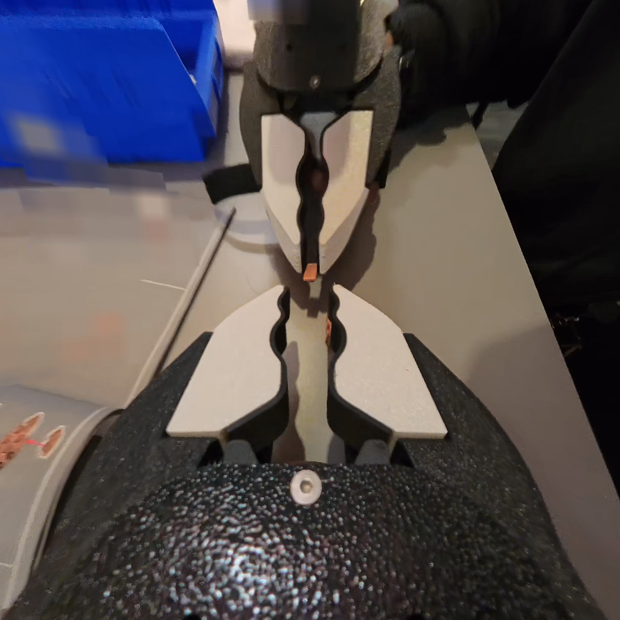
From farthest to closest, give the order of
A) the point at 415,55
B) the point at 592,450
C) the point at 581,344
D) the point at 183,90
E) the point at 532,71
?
the point at 532,71
the point at 415,55
the point at 183,90
the point at 581,344
the point at 592,450

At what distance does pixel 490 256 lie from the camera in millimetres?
228

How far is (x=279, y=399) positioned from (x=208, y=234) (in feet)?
0.636

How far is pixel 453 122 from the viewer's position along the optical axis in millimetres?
321

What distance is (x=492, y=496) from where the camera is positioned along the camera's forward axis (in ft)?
0.169

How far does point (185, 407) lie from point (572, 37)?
0.357m

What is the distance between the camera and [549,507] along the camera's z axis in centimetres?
14.7

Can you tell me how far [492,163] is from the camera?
142.1cm

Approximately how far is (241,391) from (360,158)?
14.0 cm

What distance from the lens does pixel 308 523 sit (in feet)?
0.145

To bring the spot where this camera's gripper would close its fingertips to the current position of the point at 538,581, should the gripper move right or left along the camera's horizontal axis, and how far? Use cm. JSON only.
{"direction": "right", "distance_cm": 3.5}

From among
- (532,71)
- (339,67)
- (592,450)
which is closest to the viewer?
(339,67)

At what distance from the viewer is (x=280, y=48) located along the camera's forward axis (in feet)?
0.474

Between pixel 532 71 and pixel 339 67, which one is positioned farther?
pixel 532 71

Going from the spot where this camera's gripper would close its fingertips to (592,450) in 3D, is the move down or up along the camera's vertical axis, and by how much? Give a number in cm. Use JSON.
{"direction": "down", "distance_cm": 9.8}

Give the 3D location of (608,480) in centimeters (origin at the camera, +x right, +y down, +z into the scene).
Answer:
(17.7, 10.1, 15.4)

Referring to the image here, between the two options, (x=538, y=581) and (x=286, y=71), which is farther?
(x=286, y=71)

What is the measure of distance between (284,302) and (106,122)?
0.821ft

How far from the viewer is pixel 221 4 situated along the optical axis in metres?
0.337

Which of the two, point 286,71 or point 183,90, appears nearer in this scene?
point 286,71

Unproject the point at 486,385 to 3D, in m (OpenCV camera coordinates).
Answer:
(0.121, 0.051, 0.177)

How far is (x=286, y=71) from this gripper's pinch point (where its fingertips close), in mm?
123

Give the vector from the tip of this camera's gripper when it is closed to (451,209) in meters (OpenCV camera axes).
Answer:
(0.138, -0.087, 0.110)

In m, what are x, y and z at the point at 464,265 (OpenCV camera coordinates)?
(0.132, -0.038, 0.223)

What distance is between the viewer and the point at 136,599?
0.037 meters

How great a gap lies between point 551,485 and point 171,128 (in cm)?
38.4

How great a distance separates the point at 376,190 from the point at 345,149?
12.3cm
